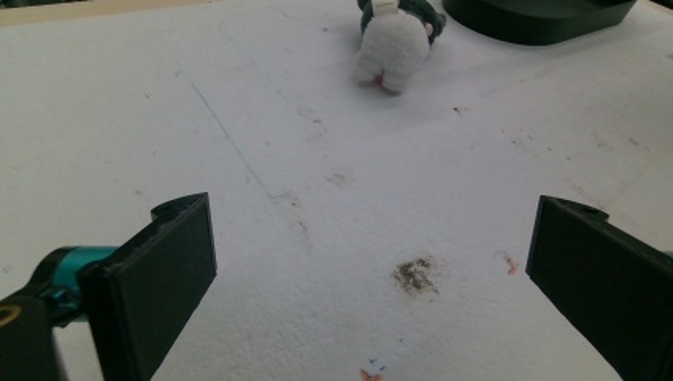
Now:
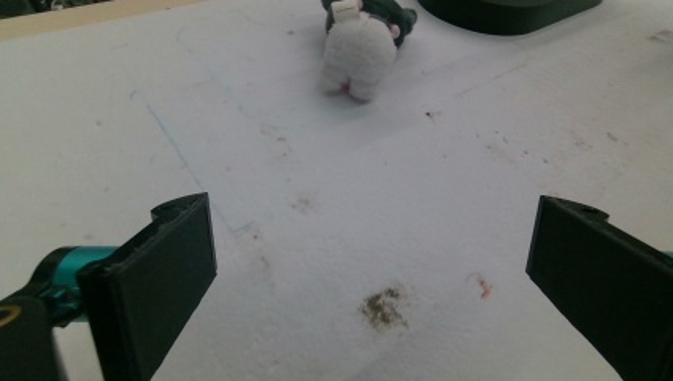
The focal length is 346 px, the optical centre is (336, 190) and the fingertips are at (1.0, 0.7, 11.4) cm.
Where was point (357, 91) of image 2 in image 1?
[390, 82]
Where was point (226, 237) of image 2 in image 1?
[266, 202]
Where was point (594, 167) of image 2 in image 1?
[616, 167]
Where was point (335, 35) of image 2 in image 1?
[374, 27]
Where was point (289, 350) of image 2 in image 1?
[326, 305]
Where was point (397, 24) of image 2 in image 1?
[430, 23]
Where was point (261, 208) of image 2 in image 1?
[298, 179]
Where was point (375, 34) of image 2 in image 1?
[412, 28]
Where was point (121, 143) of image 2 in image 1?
[168, 114]
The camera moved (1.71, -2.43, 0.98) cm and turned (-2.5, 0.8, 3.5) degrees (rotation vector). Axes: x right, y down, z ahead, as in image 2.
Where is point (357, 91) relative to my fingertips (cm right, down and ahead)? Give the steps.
In image 1: (390, 82)
Lens distortion: small
Without the rotation = (390, 82) rotated by (2.5, -0.8, -3.5) degrees = (379, 62)
Parallax in y = 62 - 91 = -29 px
Pixels from centre = 62 - 190 = -128 px
Depth = (focal length * move down - pixels from centre * move ahead) / parallax = (346 * (-2.43) - (-128) * 0.98) / (-29) = (-840.78 - (-125.44)) / (-29) = -715.34 / (-29) = 24.7 cm
Right of the camera = (x - centre x) * depth / focal length = (357 - 336) * 24.7 / 346 = 1.5 cm
Down from the camera = (y - centre y) * depth / focal length = (91 - 190) * 24.7 / 346 = -7.1 cm
Offset = (right, down, depth) - fingertips = (1.5, -7.1, 24.7) - (1.0, 0.7, 11.4) = (0.5, -7.8, 13.3) cm
Between the fingers? no
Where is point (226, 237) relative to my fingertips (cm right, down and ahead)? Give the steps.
In image 1: (266, 202)
Lens distortion: small
Without the rotation = (266, 202) rotated by (2.5, -0.8, -3.5) degrees = (261, 191)
Parallax in y = 191 - 237 = -46 px
Pixels from centre = 191 - 190 = 1 px
Depth = (focal length * move down - pixels from centre * move ahead) / parallax = (346 * (-2.43) - 1 * 0.98) / (-46) = (-840.78 - 0.98) / (-46) = -841.76 / (-46) = 18.3 cm
Right of the camera = (x - centre x) * depth / focal length = (226 - 336) * 18.3 / 346 = -5.8 cm
Down from the camera = (y - centre y) * depth / focal length = (237 - 190) * 18.3 / 346 = 2.5 cm
Offset = (right, down, depth) - fingertips = (-5.8, 2.5, 18.3) - (1.0, 0.7, 11.4) = (-6.8, 1.8, 6.9) cm
Between the fingers? no
